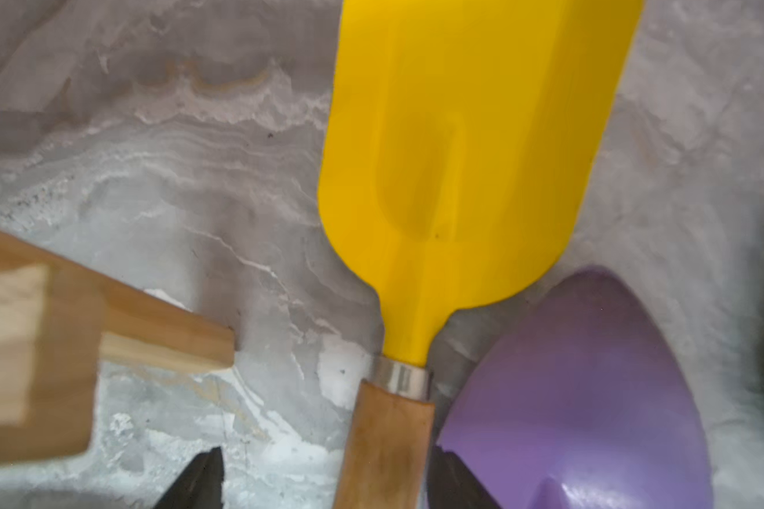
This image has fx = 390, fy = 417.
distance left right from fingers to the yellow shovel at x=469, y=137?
3.9 centimeters to the right

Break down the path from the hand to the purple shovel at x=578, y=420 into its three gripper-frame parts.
6.5 centimeters to the right, then 0.6 centimeters up, then 1.0 centimeters forward

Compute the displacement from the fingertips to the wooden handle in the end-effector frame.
1.1 centimeters to the right, then 0.9 centimeters down, then 0.3 centimeters forward

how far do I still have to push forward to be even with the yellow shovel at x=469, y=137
5.0 centimeters

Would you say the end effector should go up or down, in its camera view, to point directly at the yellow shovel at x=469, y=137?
up

